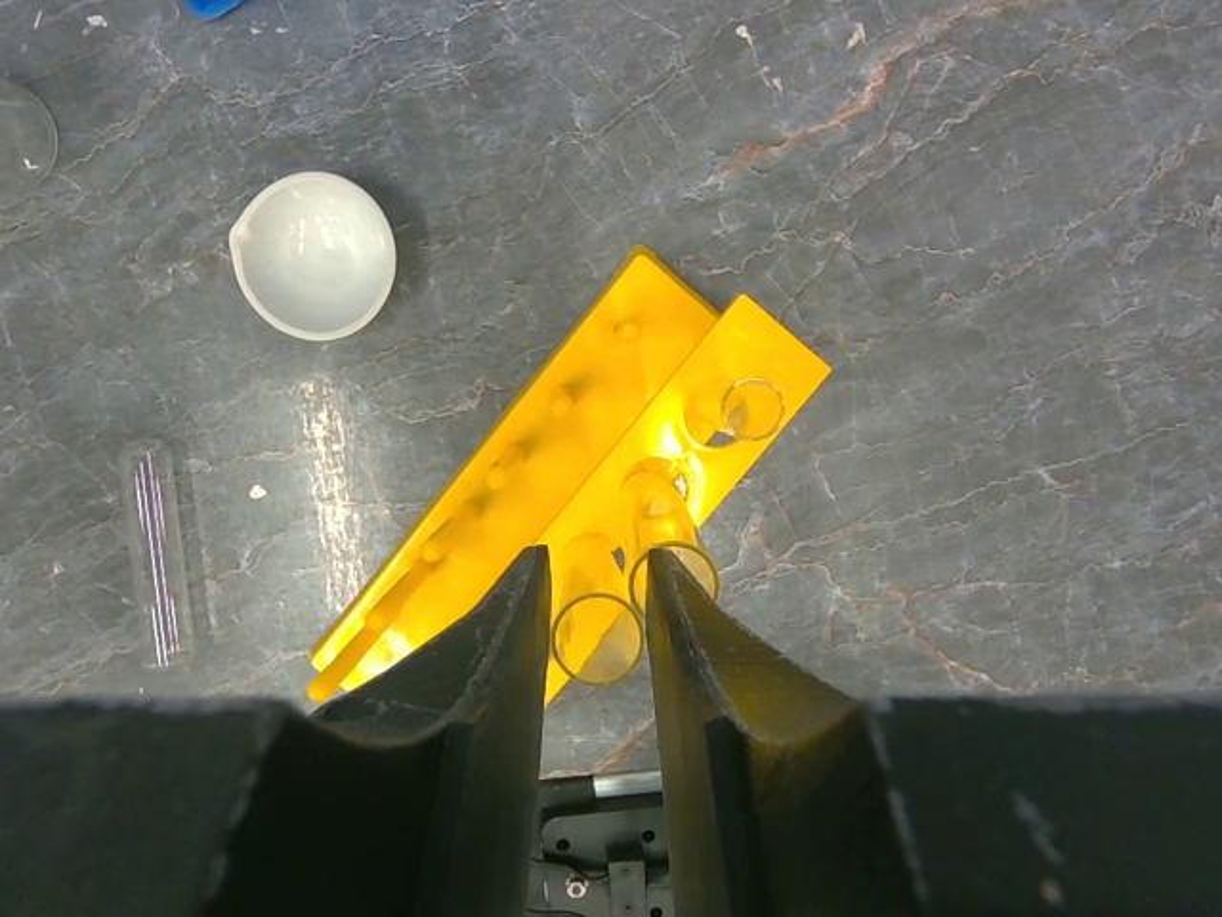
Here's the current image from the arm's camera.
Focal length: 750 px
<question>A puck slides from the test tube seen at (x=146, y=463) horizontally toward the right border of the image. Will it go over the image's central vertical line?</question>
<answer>yes</answer>
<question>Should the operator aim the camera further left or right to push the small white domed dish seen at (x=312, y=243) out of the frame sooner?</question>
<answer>right</answer>
